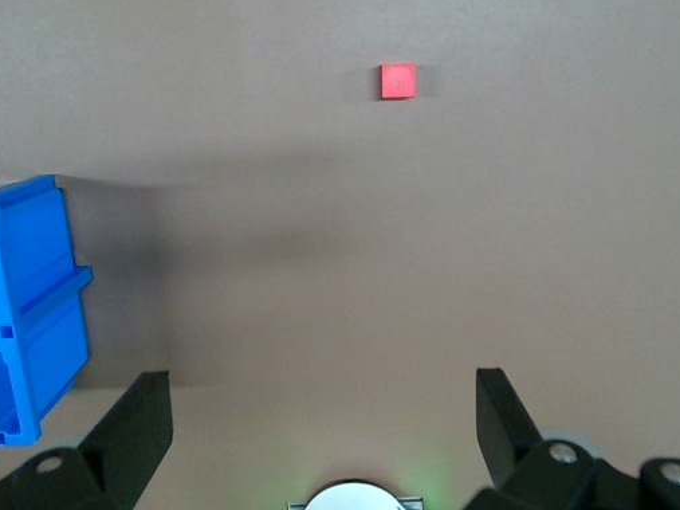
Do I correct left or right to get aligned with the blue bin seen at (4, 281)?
left
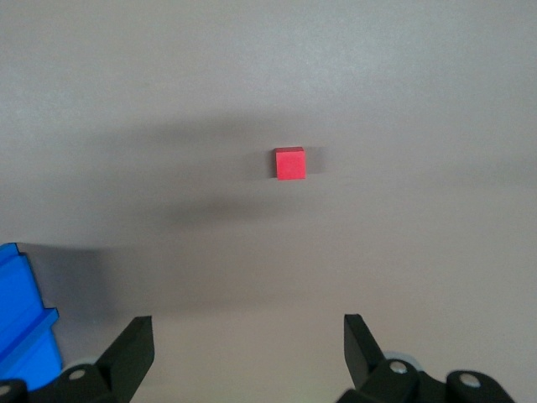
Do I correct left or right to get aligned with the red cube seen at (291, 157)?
right
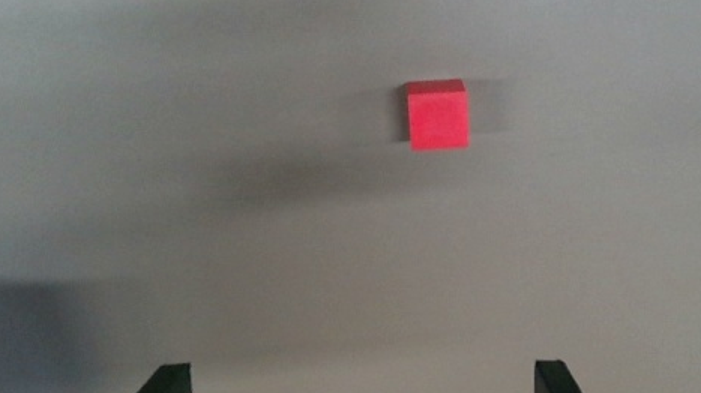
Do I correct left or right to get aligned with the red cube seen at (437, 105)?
right
